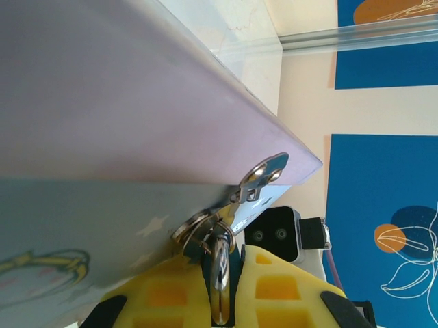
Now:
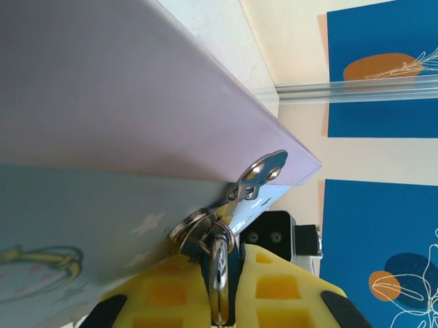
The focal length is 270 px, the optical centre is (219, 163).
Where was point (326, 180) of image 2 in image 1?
[333, 135]
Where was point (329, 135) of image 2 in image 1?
[336, 87]
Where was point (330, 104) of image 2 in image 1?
[338, 52]
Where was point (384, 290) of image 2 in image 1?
[389, 242]
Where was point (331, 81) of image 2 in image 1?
[340, 26]
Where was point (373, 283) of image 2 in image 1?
[378, 236]
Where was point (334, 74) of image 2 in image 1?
[343, 17]
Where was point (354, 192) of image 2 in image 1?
[362, 146]
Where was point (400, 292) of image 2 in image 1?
[405, 244]
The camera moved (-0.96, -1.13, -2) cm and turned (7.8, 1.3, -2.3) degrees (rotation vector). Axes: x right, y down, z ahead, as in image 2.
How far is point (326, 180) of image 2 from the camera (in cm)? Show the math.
Match in image 1: (333, 135)
Lens distortion: small
With the camera's turn undone = (333, 135) rotated by (-7.8, -1.3, 2.3) degrees = (326, 176)
Disparity in y = 176 - 180 = -4 px, too small to triangulate
Depth ≈ 67.5 cm
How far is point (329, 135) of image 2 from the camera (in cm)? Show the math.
Match in image 1: (336, 87)
Lens distortion: small
With the camera's turn undone = (336, 87) rotated by (-7.8, -1.3, 2.3) degrees = (328, 130)
Disparity in y = 130 - 135 = -5 px, too small to triangulate
Depth ≈ 70.0 cm
